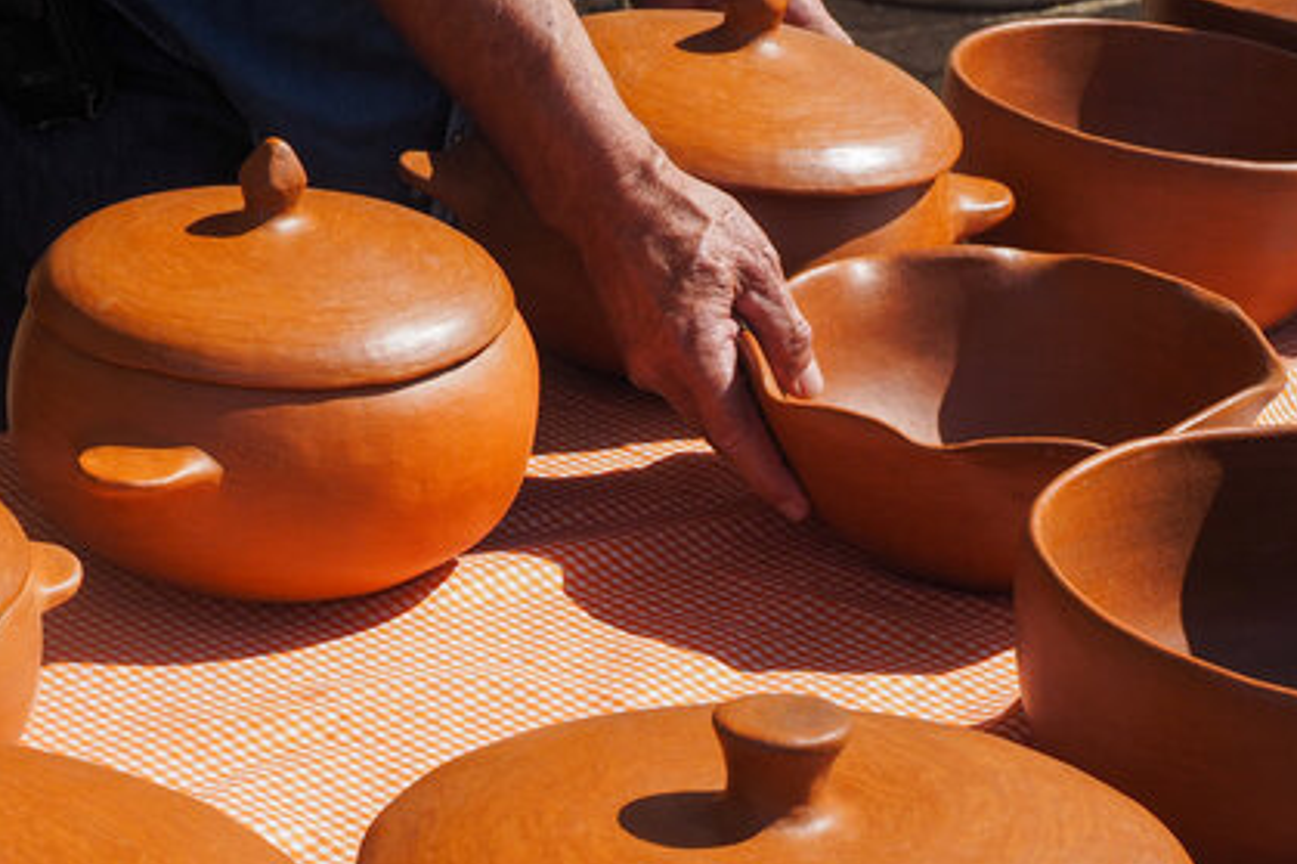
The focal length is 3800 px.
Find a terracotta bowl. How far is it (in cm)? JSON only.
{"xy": [992, 391], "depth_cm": 189.4}
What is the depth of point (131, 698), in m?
1.643
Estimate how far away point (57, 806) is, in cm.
125.5
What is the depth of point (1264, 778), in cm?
145.0
